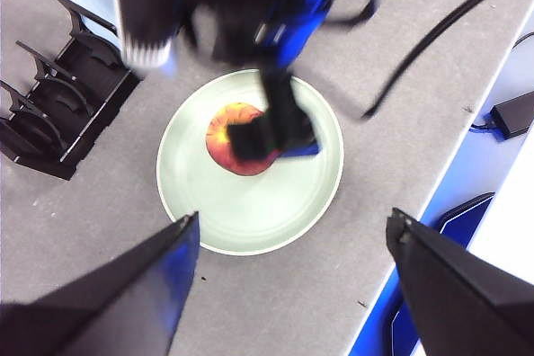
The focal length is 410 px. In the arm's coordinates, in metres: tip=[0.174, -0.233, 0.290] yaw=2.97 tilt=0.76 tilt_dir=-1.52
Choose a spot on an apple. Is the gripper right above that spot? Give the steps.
Apple: at (236, 112)
Spot straight below the gripper: (357, 277)
Gap right in the image: about -0.097 m
Gap up in the image: about 0.143 m
Image right, in the arm's axes = (cos(yaw), sin(yaw)) = (cos(2.97), sin(2.97)) = (-0.985, 0.171)
Image up, in the arm's axes = (-sin(yaw), cos(yaw)) = (-0.171, -0.985)
Move = gap right * image right + gap up * image up = -0.097 * (-0.985, 0.171) + 0.143 * (-0.171, -0.985) = (0.071, -0.157) m
Target = tip + move = (0.174, -0.233) + (0.071, -0.157) = (0.245, -0.390) m
Length of the move = sqrt(0.071^2 + (-0.157)^2) = 0.172 m
Lined up (within 0.02 m)? 0.172 >= 0.02, so no
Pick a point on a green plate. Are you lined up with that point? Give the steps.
Green plate: at (256, 214)
Spot straight below the gripper: (357, 277)
Gap right in the image: about -0.098 m
Gap up in the image: about 0.062 m
Image right, in the arm's axes = (cos(yaw), sin(yaw)) = (cos(2.97), sin(2.97)) = (-0.985, 0.171)
Image up, in the arm's axes = (-sin(yaw), cos(yaw)) = (-0.171, -0.985)
Move = gap right * image right + gap up * image up = -0.098 * (-0.985, 0.171) + 0.062 * (-0.171, -0.985) = (0.086, -0.078) m
Target = tip + move = (0.174, -0.233) + (0.086, -0.078) = (0.260, -0.311) m
Length of the move = sqrt(0.086^2 + (-0.078)^2) = 0.116 m
Lined up (within 0.02 m)? 0.116 >= 0.02, so no
